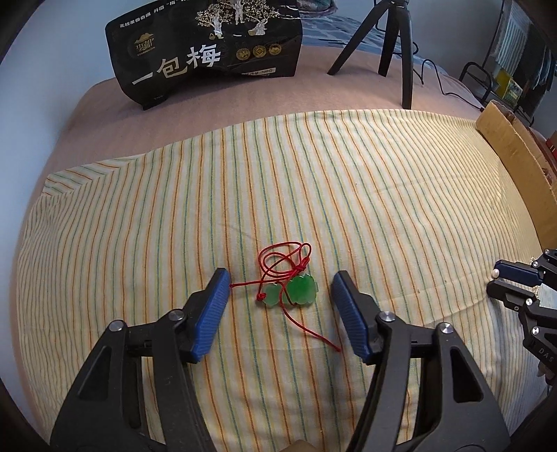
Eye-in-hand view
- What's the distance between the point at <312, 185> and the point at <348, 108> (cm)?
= 12.6
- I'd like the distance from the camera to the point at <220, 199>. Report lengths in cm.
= 14.2
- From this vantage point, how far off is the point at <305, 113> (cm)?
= 18.8
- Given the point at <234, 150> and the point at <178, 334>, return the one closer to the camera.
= point at <178, 334>
